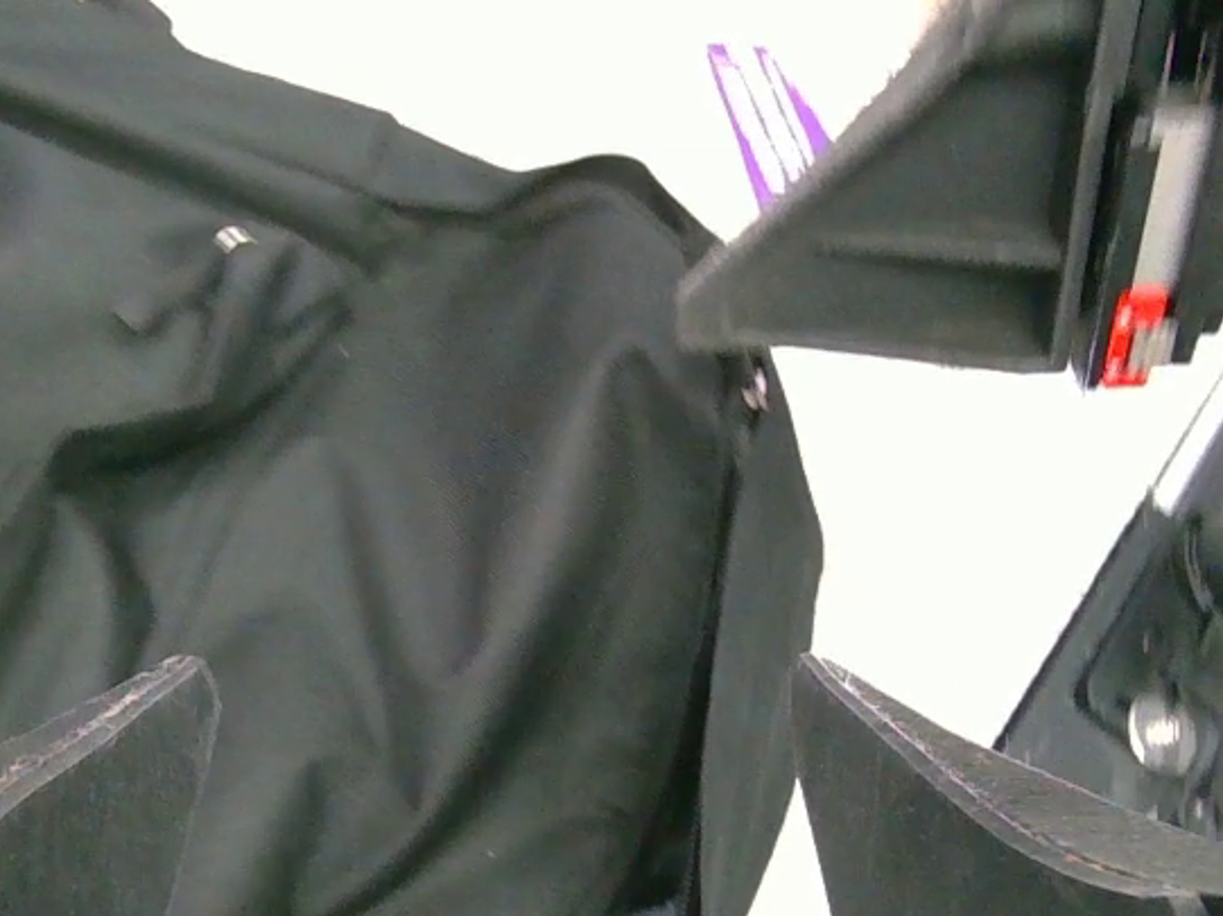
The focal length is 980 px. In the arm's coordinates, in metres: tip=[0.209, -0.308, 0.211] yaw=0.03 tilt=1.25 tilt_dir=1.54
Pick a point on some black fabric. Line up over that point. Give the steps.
Black fabric: at (21, 439)
Spot straight below the gripper: (428, 795)
Offset right in the image ≈ -0.120 m
Offset up in the image ≈ 0.097 m
Image right, in the arm's axes = (cos(yaw), sin(yaw)) = (cos(0.03), sin(0.03)) = (1.000, 0.030)
Image up, in the arm's axes = (-sin(yaw), cos(yaw)) = (-0.030, 1.000)
Move = offset right × image right + offset up × image up = -0.120 × (1.000, 0.030) + 0.097 × (-0.030, 1.000) = (-0.123, 0.093) m
New position = tip + move = (0.209, -0.308) + (-0.123, 0.093) = (0.086, -0.215) m
Distance to move = √((-0.123)² + 0.093²) = 0.154 m
Lined up already (within 0.02 m)? 0.154 ≥ 0.02, so no
